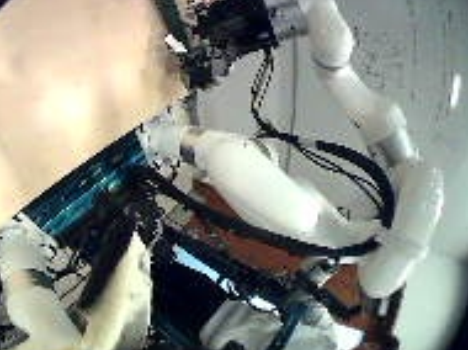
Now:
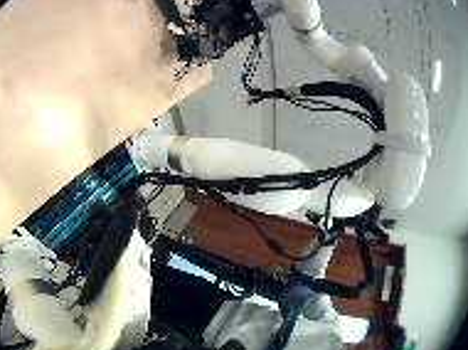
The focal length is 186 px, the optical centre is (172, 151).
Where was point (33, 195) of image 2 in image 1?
[35, 182]
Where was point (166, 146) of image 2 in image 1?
[179, 137]
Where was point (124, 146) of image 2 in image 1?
[134, 133]
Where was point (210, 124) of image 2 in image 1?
[224, 117]
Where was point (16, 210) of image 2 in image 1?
[17, 195]
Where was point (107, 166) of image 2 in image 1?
[114, 154]
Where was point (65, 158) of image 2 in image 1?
[71, 144]
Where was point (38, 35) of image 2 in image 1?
[48, 12]
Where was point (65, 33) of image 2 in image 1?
[77, 11]
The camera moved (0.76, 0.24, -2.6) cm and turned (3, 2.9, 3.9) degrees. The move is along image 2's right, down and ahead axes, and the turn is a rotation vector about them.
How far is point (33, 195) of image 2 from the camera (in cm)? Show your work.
In image 1: (35, 182)
Lens distortion: too large to triangulate
Depth by eye ≈ 29.7 cm
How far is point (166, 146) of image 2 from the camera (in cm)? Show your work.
In image 1: (179, 137)
Lens distortion: small
With the camera's turn undone = (179, 137) rotated by (-3, -2.9, -3.9) degrees = (169, 147)
Disparity in x = 169 − 166 = 3 px, too small to triangulate
Depth by eye ≈ 46.6 cm
